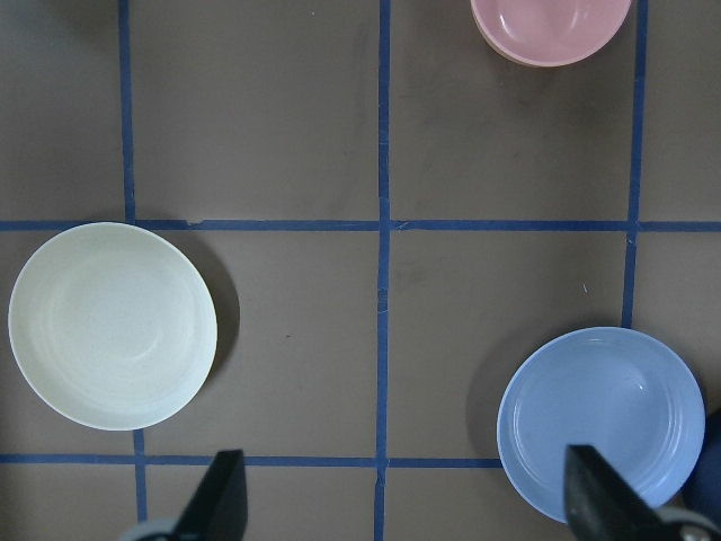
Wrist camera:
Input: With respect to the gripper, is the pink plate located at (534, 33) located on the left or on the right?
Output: Right.
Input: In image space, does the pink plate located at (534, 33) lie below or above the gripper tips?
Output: Above.
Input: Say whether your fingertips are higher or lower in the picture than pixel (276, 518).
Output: Higher.
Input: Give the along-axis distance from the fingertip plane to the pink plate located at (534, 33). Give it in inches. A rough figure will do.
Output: 14 inches.
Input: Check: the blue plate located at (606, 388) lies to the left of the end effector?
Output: No.
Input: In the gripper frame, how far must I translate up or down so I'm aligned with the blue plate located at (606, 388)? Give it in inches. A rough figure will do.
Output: 4 inches down.
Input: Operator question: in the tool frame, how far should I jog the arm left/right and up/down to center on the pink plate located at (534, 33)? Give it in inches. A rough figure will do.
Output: 6 inches right and 9 inches up.
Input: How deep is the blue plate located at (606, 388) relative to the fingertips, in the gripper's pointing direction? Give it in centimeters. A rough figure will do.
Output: 35 centimeters.
